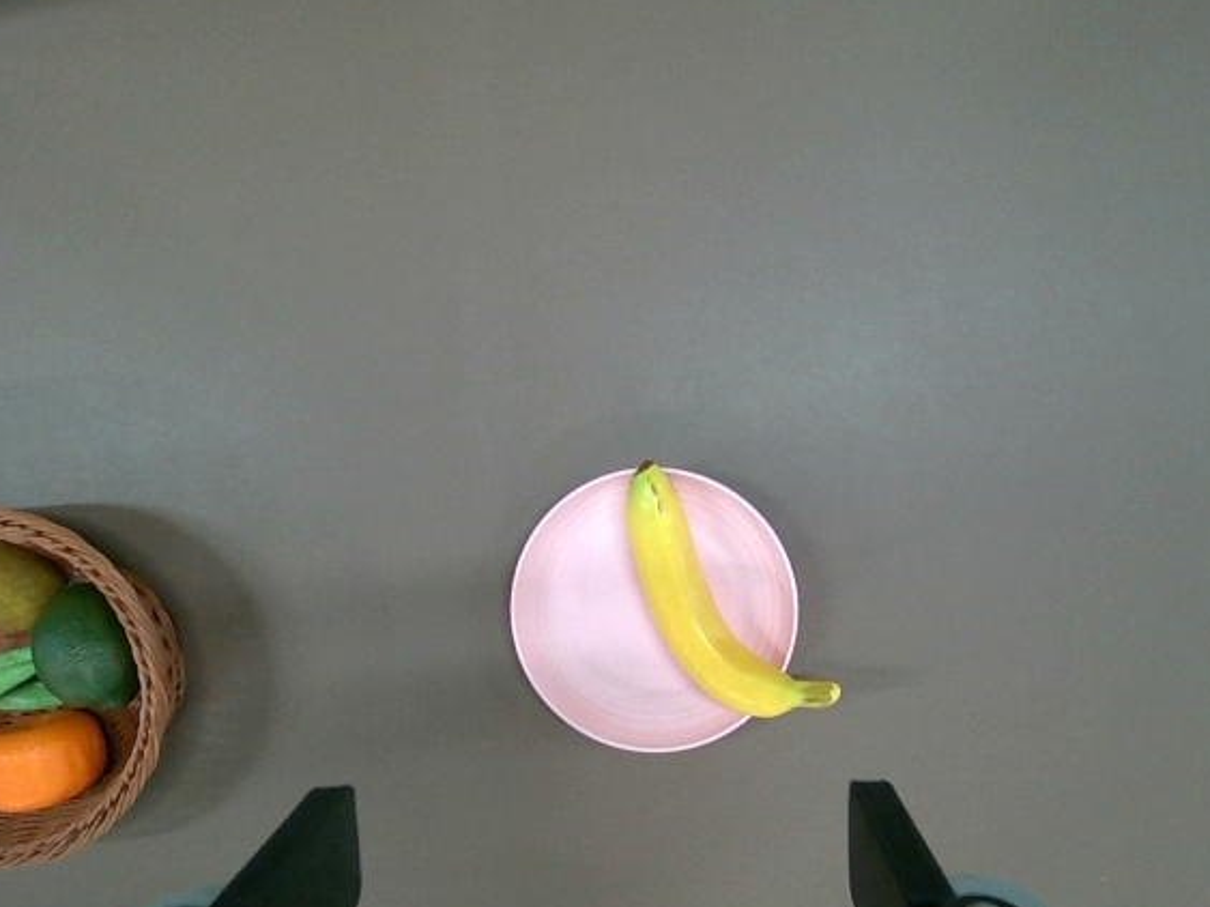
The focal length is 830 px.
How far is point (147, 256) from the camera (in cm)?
59.4
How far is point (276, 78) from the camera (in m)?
0.582
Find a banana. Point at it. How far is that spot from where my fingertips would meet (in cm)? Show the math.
Where the fingertips would meet: pixel (604, 798), depth ≈ 16.4 cm
Banana: pixel (697, 611), depth ≈ 54.7 cm
Ahead = object depth - fingertip depth = 54.7 - 16.4 = 38.3 cm
Right of the fingertips ≈ 3.6 cm
Down from the fingertips ≈ 1.6 cm
Total distance = √(ahead² + right² + down²) = √(38.3² + 3.6² + 1.6²) = 38.5 cm
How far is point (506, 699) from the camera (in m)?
0.602
